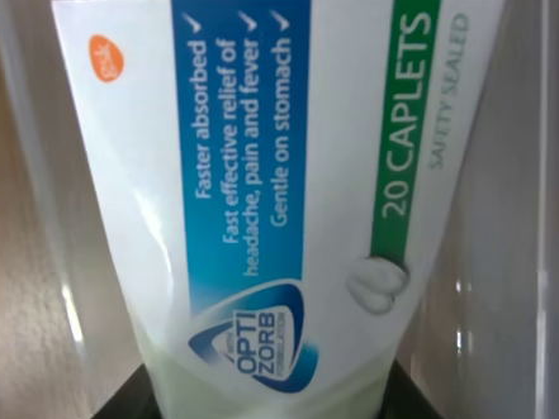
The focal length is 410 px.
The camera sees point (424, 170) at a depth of 5.5 cm.
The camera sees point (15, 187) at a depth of 20.9 cm.
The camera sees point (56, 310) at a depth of 22.3 cm.
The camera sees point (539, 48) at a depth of 17.2 cm.
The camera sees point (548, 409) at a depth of 20.4 cm.
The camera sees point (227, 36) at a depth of 4.6 cm.
